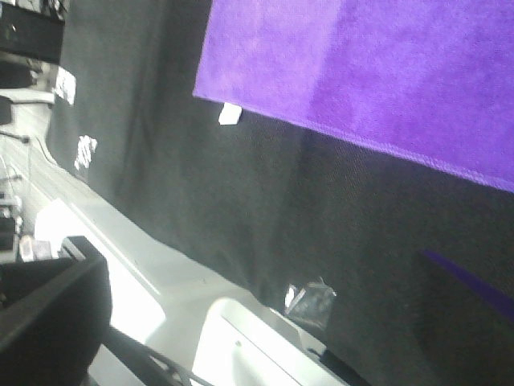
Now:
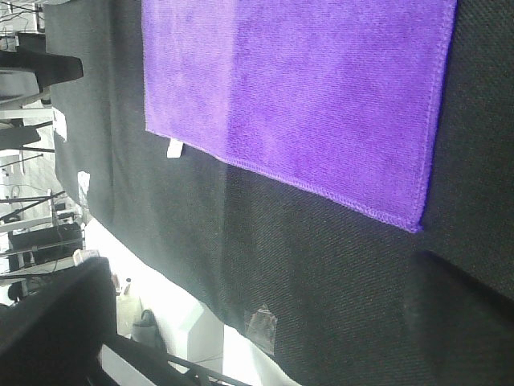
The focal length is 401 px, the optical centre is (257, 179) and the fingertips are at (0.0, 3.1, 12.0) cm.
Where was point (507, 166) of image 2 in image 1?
out of view
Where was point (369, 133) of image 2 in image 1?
[494, 101]
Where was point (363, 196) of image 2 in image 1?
[475, 164]
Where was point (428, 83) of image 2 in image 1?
out of view
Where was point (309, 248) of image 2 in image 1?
[392, 217]
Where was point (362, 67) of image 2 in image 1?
[495, 40]
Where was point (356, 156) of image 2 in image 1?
[474, 124]
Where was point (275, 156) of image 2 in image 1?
[367, 123]
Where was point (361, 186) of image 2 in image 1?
[475, 153]
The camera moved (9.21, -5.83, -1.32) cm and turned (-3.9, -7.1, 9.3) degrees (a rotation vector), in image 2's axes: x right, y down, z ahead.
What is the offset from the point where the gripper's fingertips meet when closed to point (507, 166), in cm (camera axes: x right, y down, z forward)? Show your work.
Same point in image 1: out of view, so can't triangulate
Depth ≈ 17.8 cm
Right of the camera = (x − centre x) × depth ÷ focal length = (507 − 257) × 17.8 ÷ 401 = 11.1 cm
Down from the camera = (y − centre y) × depth ÷ focal length = (166 − 179) × 17.8 ÷ 401 = -0.6 cm
Offset = (right, down, depth) − fingertips = (11.1, -0.6, 17.8) − (0.0, 3.1, 12.0) = (11.1, -3.7, 5.8) cm
Would the fingertips close on that exact spot? no
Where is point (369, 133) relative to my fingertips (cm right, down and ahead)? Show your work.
Same point in image 1: (494, 101)
Lens distortion: small
With the camera's turn undone = (494, 101) rotated by (3.9, 7.1, -9.3) degrees = (552, 18)
Shift in x = 552 − 369 = 183 px
Pixels from centre = 552 − 257 = 295 px
Depth = (focal length × move right − pixels from centre × move ahead) ÷ shift = (401 × 9.21 − 295 × (-1.32)) ÷ 183 = (3693.21 − (-389.4)) ÷ 183 = 4082.61 ÷ 183 = 22.3 cm
Right of the camera = (x − centre x) × depth ÷ focal length = (369 − 257) × 22.3 ÷ 401 = 6.2 cm
Down from the camera = (y − centre y) × depth ÷ focal length = (133 − 179) × 22.3 ÷ 401 = -2.6 cm
Offset = (right, down, depth) − fingertips = (6.2, -2.6, 22.3) − (0.0, 3.1, 12.0) = (6.2, -5.7, 10.3) cm
Would the fingertips close on that exact spot? no
